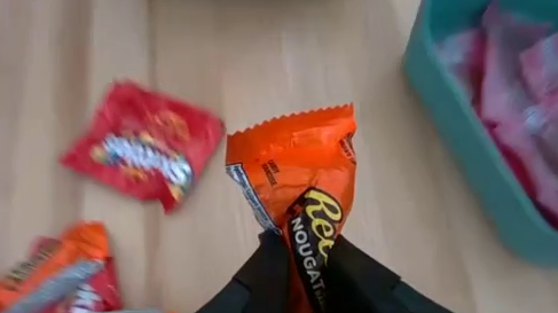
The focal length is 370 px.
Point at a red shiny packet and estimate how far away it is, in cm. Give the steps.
Position in the image: (144, 149)
Endpoints: (94, 119), (203, 169)
Apparent size = sqrt((203 - 94)^2 + (169 - 119)^2) = 120 px
Actual size ≈ 8.1 cm
Depth = focal length * actual size / apparent size = 370 * 8.1 / 120 = 25.0 cm
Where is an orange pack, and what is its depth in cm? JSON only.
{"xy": [289, 162], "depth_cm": 9.9}
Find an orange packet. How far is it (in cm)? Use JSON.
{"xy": [45, 278], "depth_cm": 20.2}
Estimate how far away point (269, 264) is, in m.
0.08
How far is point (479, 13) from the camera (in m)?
0.27
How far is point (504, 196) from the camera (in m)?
0.20
